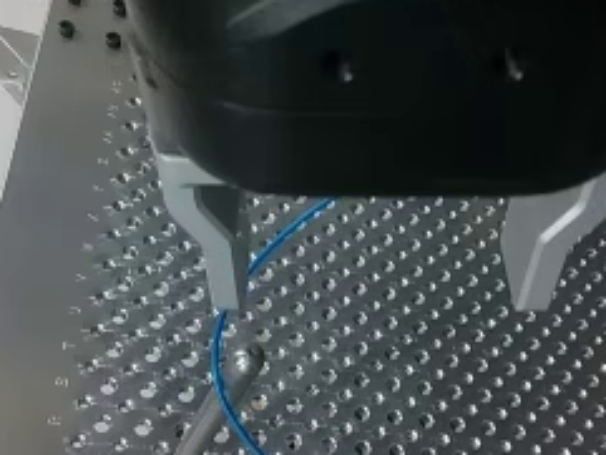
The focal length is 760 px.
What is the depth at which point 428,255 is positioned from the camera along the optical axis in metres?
0.50

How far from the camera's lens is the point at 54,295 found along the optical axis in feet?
1.35

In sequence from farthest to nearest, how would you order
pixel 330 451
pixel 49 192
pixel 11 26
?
pixel 11 26
pixel 49 192
pixel 330 451

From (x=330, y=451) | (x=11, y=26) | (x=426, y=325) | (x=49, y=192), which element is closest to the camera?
(x=330, y=451)

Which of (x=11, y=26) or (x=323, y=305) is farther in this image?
(x=11, y=26)

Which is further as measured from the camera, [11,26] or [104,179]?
[11,26]

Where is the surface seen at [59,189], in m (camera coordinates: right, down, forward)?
(-0.141, -0.022, 0.446)

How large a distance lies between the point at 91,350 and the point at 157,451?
0.207 ft

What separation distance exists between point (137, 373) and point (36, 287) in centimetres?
7.1

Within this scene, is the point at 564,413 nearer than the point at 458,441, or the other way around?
the point at 458,441

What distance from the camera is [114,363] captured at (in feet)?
1.32

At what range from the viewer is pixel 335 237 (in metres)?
0.49

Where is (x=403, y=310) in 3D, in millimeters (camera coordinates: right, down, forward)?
(63, 52, 476)

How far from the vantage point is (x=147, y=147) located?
1.582 feet

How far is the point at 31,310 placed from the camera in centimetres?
40.6

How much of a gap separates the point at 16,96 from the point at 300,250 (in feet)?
0.74

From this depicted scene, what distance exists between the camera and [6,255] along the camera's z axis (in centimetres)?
41.7

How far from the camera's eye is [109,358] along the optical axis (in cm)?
40.4

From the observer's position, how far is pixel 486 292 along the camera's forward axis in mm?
501

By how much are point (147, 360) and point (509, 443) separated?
0.22 meters

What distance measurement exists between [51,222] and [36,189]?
0.075 ft

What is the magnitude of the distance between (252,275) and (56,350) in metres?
0.12

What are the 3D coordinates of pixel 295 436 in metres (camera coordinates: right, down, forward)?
(-0.004, 0.114, 0.413)
